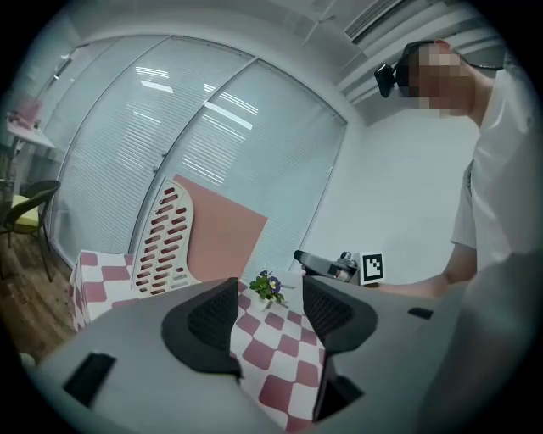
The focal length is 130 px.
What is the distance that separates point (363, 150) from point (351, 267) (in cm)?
145.1

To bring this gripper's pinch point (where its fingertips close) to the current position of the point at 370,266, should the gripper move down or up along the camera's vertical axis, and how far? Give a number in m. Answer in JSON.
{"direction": "down", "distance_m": 0.048}

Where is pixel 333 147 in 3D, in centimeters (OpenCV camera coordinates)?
(55.2, -63.9, 101.8)

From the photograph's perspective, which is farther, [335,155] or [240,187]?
[335,155]

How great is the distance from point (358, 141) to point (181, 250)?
5.555 feet

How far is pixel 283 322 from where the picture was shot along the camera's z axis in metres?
0.400

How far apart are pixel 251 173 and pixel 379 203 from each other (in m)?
0.921

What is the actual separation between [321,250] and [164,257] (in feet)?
3.274

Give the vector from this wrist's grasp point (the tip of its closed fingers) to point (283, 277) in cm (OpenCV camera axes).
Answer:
(7.3, 37.1, 74.4)

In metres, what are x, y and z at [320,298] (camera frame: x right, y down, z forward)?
(0.030, 0.052, 0.071)

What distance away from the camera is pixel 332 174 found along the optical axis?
3.270 ft

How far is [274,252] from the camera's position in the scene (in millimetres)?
877

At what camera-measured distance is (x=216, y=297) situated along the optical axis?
6.6 cm

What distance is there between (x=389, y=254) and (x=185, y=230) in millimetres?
923

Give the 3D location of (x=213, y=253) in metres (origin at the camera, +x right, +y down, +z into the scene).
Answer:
(-0.129, 0.079, 0.261)

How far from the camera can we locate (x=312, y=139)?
37.13 inches

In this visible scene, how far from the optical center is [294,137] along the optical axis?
0.889 meters

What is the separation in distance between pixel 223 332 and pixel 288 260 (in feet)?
2.945

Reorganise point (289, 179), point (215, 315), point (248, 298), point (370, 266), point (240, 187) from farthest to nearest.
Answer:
point (289, 179), point (240, 187), point (248, 298), point (370, 266), point (215, 315)

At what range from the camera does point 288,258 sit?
3.000 ft

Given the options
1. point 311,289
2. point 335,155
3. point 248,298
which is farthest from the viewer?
point 335,155

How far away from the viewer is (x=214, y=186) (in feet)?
2.398

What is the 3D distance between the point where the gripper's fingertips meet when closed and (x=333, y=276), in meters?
0.179

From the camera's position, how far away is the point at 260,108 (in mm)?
789

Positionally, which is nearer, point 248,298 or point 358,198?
point 248,298

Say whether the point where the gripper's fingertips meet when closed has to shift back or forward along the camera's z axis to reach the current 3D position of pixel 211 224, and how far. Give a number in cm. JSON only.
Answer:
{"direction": "forward", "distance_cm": 14.6}
